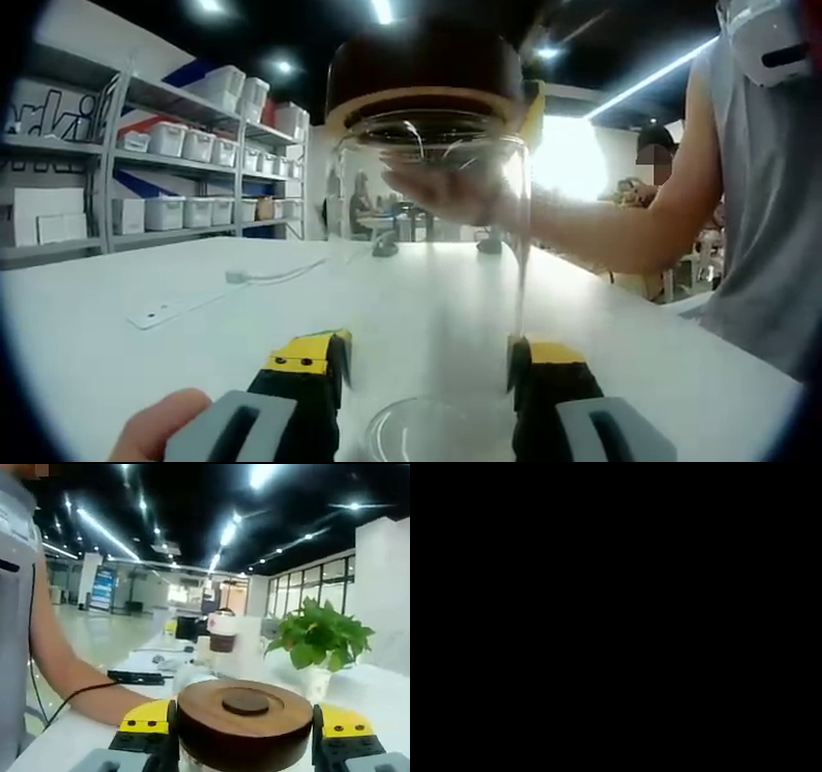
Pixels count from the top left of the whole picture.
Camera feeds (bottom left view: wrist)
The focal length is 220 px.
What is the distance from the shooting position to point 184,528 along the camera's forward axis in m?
4.487

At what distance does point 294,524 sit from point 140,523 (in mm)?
3285

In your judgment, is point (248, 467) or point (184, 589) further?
point (184, 589)

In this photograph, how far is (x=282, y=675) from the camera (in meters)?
0.774

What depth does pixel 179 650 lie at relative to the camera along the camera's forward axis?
40.34 inches

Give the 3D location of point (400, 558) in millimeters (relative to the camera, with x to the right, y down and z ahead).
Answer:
(2587, -765, 2006)

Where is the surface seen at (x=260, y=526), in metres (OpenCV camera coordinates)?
(1.027, -1.766, 3.889)

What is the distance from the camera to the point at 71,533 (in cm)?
489.5

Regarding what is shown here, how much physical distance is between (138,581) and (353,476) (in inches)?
209.67

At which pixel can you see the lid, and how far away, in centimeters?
(245, 722), 8.9 centimeters

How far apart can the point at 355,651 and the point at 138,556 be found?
5.805m

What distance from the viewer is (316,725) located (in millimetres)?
83

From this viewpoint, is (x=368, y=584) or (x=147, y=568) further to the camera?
(x=147, y=568)

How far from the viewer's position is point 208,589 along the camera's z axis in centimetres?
563.5

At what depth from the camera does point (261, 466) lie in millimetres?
2062

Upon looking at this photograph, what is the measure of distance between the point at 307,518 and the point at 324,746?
12.978 feet

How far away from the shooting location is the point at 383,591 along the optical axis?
2.314 metres
